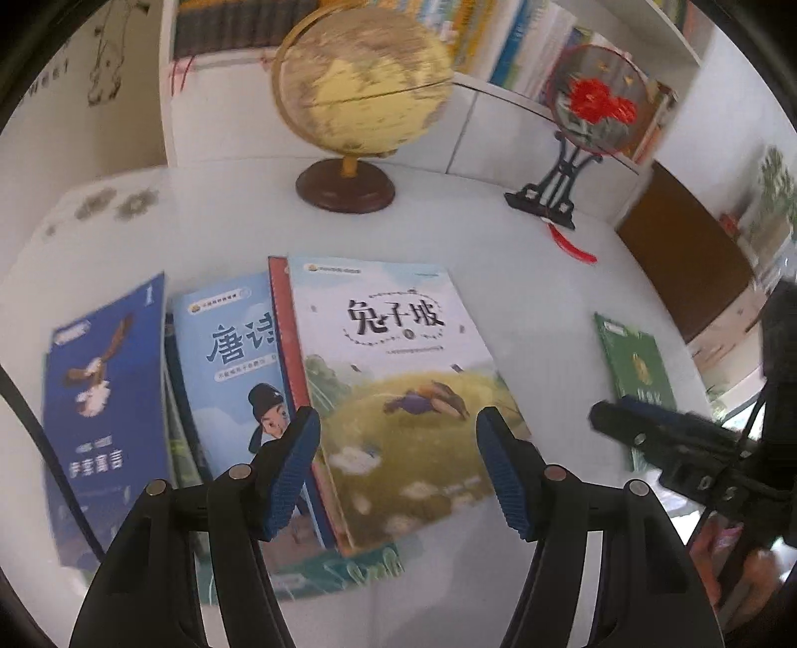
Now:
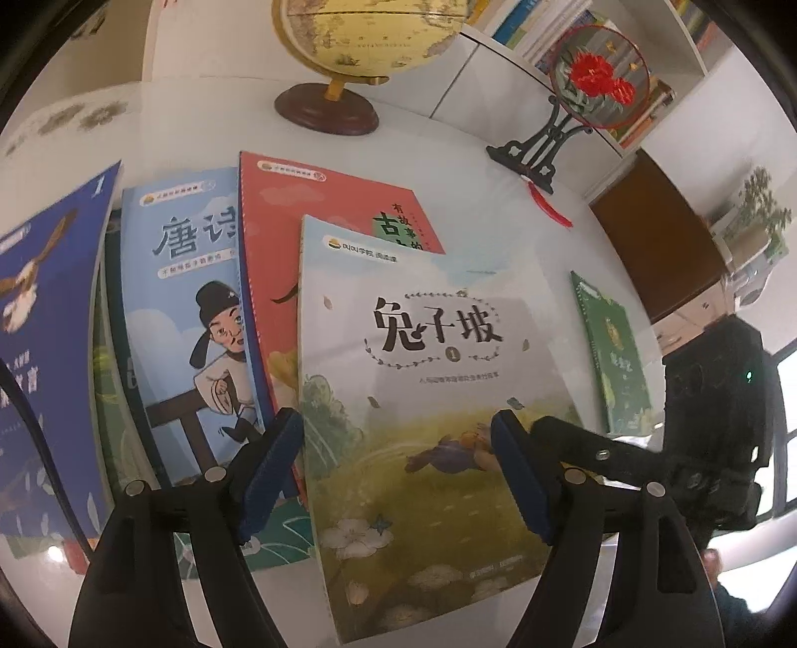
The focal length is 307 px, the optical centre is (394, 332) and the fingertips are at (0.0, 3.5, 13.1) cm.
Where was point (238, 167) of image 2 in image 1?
[268, 273]
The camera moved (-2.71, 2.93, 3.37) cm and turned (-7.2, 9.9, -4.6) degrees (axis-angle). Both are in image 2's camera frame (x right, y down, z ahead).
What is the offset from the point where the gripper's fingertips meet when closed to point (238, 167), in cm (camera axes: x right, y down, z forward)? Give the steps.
Match in image 1: (268, 273)
Lens distortion: too large to triangulate
Depth ≈ 17.7 cm
Right of the camera ≈ -11.3 cm
Down from the camera ≈ -11.9 cm
Offset = (right, down, depth) - fingertips = (-11.3, -11.9, 17.7) - (0.0, 3.5, 13.1) = (-11.3, -15.4, 4.6) cm
Would the fingertips close on that exact spot? no
